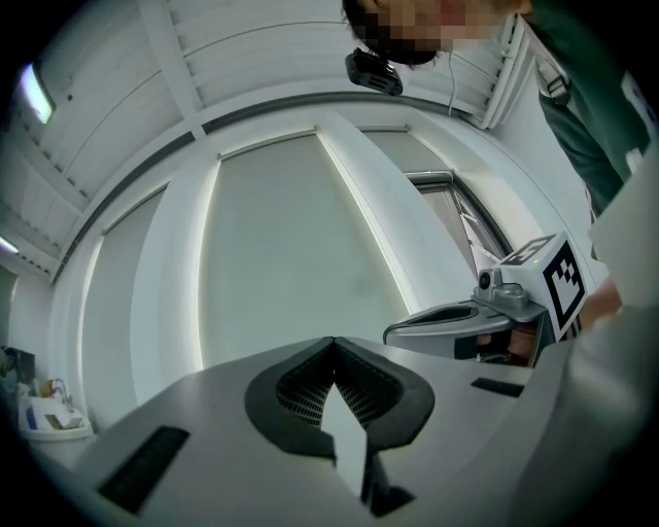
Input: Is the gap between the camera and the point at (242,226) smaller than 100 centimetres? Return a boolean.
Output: True
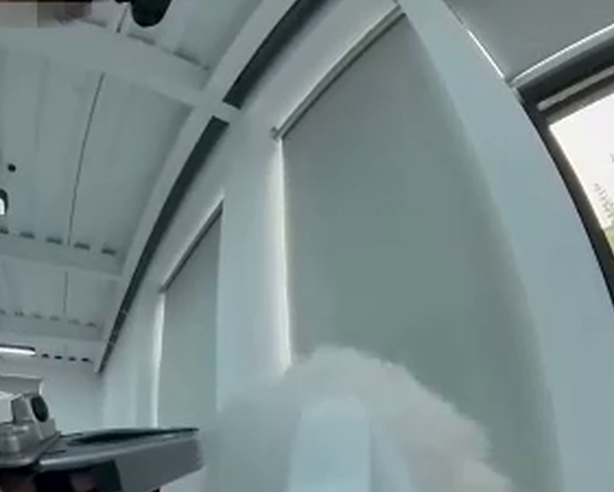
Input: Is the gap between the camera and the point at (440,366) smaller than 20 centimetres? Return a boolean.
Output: False
